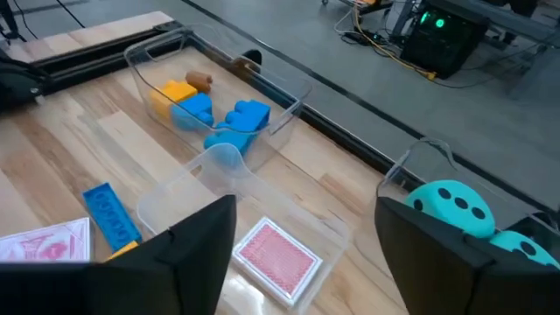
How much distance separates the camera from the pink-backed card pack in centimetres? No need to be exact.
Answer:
36 centimeters
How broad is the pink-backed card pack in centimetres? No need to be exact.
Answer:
10 centimeters
